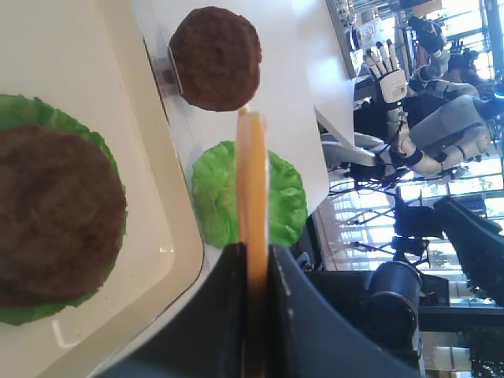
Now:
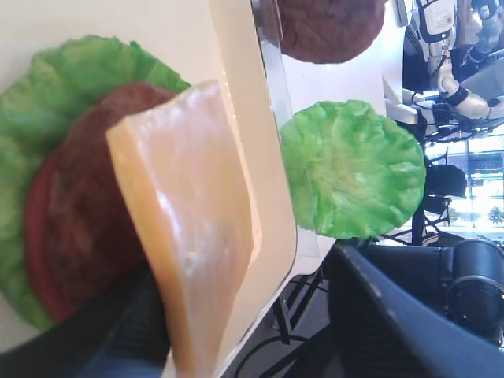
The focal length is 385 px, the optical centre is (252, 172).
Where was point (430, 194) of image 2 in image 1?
[409, 237]
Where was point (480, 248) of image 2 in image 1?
[396, 268]
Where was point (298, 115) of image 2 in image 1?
[206, 153]
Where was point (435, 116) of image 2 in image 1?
[392, 157]
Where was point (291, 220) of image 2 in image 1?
[198, 239]
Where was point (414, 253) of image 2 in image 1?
[341, 276]
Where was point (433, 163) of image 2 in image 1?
[408, 205]
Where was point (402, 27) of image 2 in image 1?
[352, 80]
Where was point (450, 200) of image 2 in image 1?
[427, 241]
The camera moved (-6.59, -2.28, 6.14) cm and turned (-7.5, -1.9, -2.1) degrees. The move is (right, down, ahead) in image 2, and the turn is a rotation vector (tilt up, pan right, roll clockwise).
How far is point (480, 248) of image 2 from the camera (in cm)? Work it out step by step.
Match in image 1: (396, 268)
Lens distortion: small
Without the rotation = (396, 268) rotated by (7.5, 1.9, 2.1) degrees = (404, 222)
Parallax in x = 404 - 480 = -76 px
Pixels from centre = 404 - 252 = 152 px
Depth = (focal length * move right - pixels from centre * move ahead) / parallax = (385 * (-6.59) - 152 * 6.14) / (-76) = (-2537.15 - 933.28) / (-76) = -3470.43 / (-76) = 45.7 cm
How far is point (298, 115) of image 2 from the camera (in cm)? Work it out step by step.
Match in image 1: (206, 153)
Lens distortion: small
Without the rotation = (206, 153) rotated by (7.5, 1.9, 2.1) degrees = (220, 101)
Parallax in x = 220 - 298 = -78 px
Pixels from centre = 220 - 252 = -32 px
Depth = (focal length * move right - pixels from centre * move ahead) / parallax = (385 * (-6.59) - (-32) * 6.14) / (-78) = (-2537.15 - (-196.48)) / (-78) = -2340.67 / (-78) = 30.0 cm
